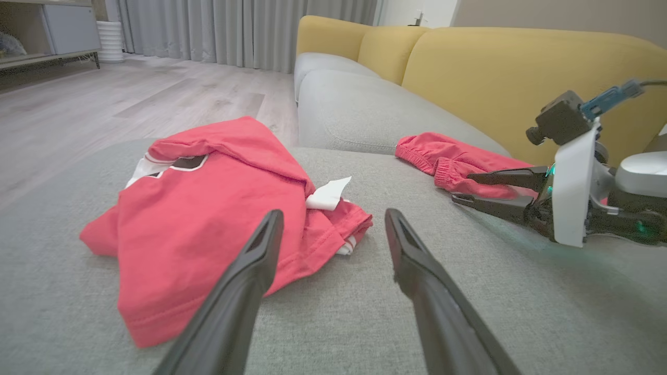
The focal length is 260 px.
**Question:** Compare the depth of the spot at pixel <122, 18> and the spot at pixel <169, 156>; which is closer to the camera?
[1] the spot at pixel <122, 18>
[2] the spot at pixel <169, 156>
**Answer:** 2

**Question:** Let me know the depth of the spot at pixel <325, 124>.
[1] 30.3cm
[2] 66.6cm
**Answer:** 2

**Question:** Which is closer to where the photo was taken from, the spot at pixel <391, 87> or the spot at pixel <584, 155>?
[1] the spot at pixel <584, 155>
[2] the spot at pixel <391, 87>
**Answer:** 1

